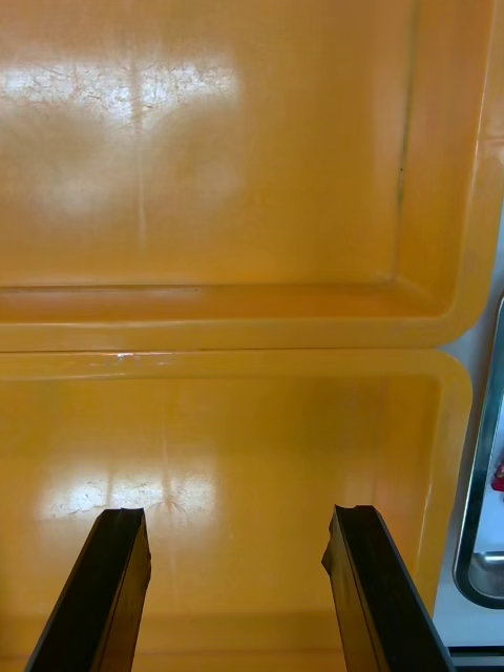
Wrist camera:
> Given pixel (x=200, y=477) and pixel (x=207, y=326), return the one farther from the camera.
pixel (x=200, y=477)
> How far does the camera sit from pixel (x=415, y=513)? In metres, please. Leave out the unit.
0.234
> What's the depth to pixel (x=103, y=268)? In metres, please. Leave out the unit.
0.250
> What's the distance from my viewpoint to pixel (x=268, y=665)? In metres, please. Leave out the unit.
0.331
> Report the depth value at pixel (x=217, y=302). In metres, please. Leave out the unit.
0.222
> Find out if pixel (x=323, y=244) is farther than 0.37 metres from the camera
no
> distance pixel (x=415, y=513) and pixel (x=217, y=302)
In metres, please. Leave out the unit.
0.164
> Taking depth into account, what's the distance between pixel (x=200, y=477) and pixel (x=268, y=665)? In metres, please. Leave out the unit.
0.182
